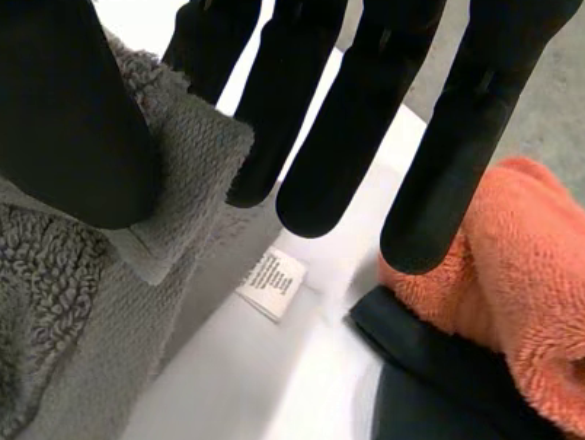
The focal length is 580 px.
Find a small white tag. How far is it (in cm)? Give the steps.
Position in the image: (271, 286)
Edges: (254, 268), (293, 296)
Apparent span = √((293 - 254)² + (296 - 268)²) = 48 px
Physical span ≈ 2.4 cm
Depth = focal length × physical span / apparent span = 580 × 2.4 / 48 = 29.0 cm
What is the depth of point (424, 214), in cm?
11.6
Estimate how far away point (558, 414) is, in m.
0.184
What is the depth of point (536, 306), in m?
0.182
